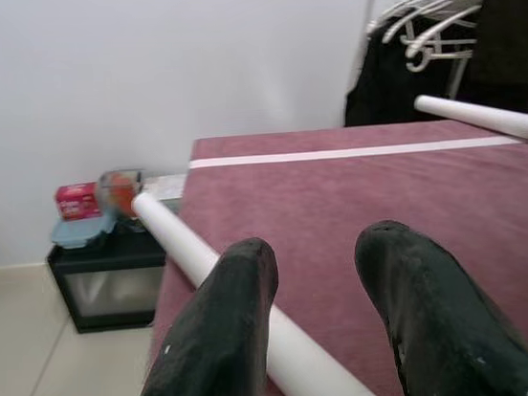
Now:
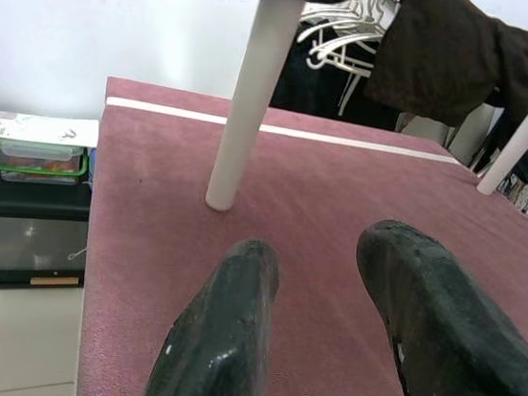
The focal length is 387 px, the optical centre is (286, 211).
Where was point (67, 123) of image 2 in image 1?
hidden
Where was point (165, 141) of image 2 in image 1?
[238, 194]
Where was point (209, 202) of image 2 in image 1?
hidden
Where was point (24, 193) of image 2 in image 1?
hidden
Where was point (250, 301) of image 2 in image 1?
on the gripper
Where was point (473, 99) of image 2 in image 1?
out of view
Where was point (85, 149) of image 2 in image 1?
hidden
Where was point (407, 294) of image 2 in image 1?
on the gripper
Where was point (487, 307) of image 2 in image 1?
on the gripper
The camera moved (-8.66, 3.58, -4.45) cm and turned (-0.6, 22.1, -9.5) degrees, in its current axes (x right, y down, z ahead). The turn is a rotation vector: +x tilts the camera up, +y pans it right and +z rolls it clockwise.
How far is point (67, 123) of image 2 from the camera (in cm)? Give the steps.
Same point in image 1: hidden, so can't triangulate
Depth ≈ 93.1 cm
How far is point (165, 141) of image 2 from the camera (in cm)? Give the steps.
Same point in image 1: (238, 194)
Lens distortion: small
Without the rotation = (238, 194) rotated by (0.6, -22.1, 9.5) degrees = (75, 165)
Shift in x = 75 - 165 = -90 px
Pixels from centre = 75 - 286 = -211 px
Depth = (focal length × move right - pixels from centre × move ahead) / shift = (387 × (-8.66) - (-211) × (-4.45)) / (-90) = (-3351.42 - 938.95) / (-90) = -4290.37 / (-90) = 47.7 cm
